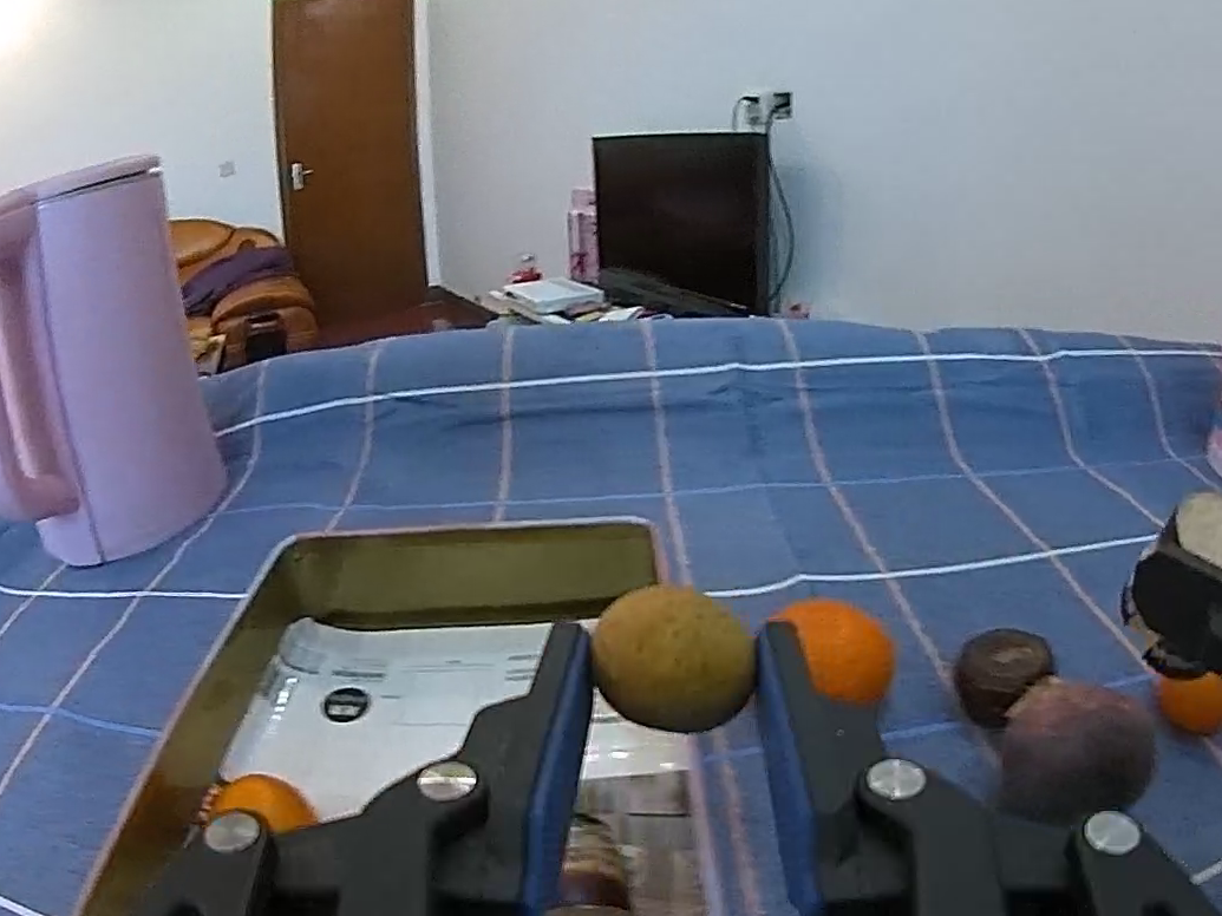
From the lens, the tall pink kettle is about eleven inches away.
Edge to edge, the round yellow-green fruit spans one inch.
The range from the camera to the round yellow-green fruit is four inches.
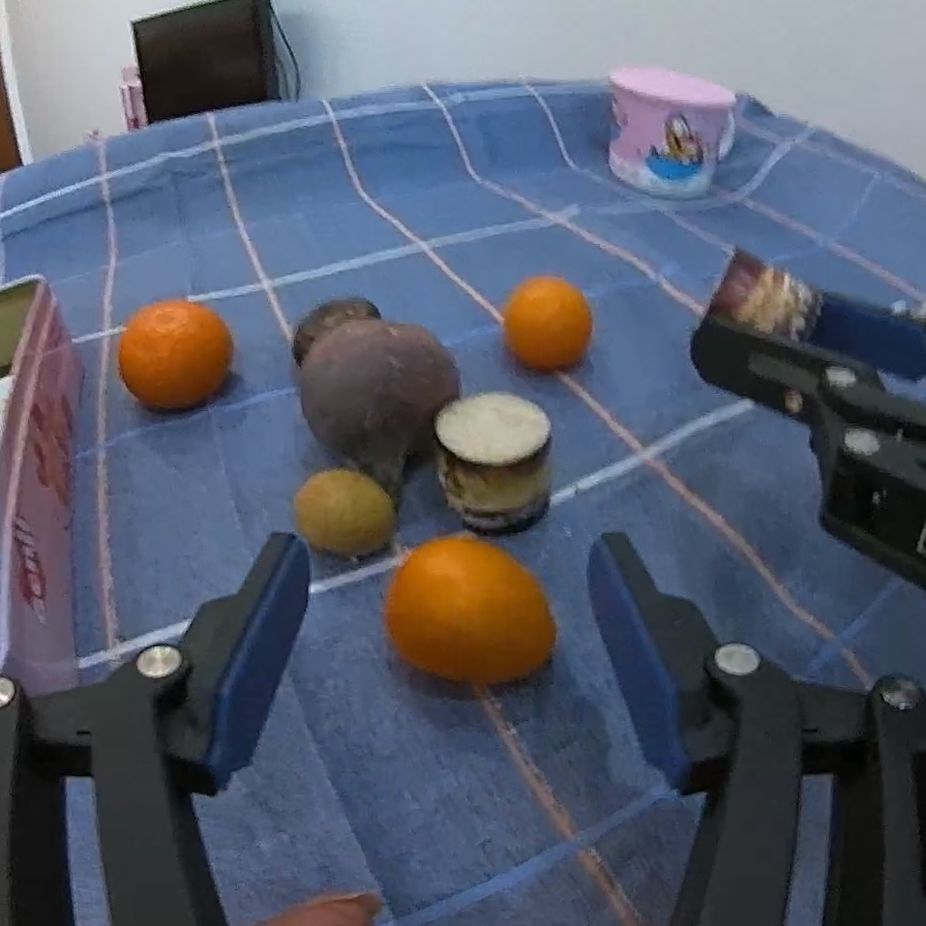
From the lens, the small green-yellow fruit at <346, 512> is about six inches away.
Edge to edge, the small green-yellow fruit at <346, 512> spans one inch.
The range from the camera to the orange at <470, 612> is five inches.
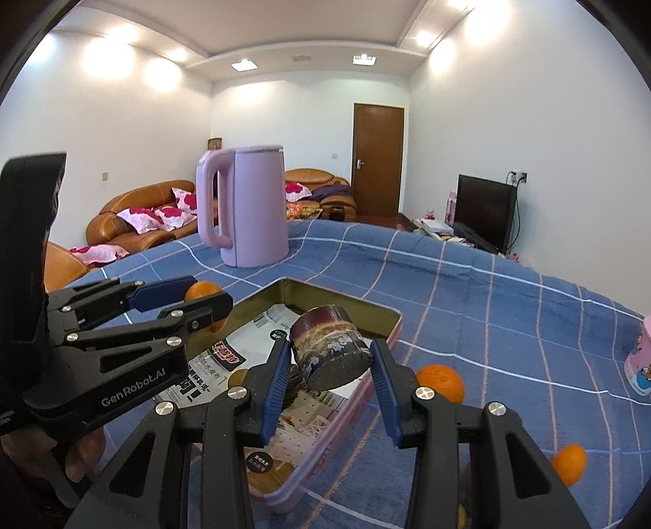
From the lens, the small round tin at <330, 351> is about four inches away.
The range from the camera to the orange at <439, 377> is seven inches.
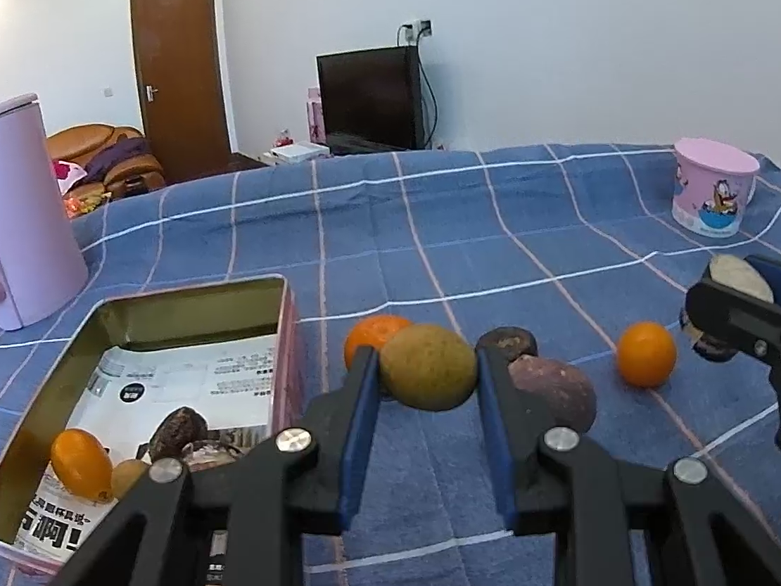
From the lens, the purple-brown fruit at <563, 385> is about seven inches away.
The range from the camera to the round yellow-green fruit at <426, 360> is four inches.
